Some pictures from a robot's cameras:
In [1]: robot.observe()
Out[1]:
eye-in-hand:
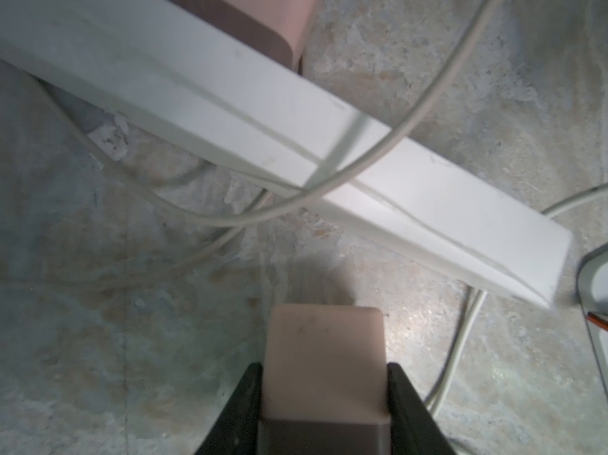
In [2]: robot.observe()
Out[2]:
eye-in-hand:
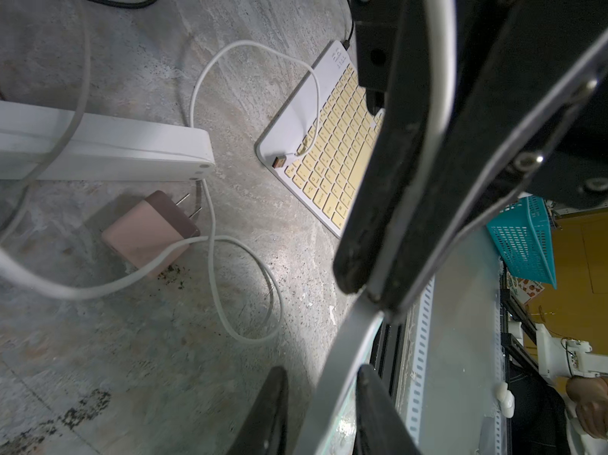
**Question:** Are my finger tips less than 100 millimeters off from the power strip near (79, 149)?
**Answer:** no

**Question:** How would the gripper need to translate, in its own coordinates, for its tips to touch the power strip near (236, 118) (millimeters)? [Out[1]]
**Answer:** left 20, up 83, forward 5

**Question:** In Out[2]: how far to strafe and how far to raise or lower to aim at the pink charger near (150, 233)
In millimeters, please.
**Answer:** left 114, up 10

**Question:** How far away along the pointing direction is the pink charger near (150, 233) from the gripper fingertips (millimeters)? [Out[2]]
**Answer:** 91

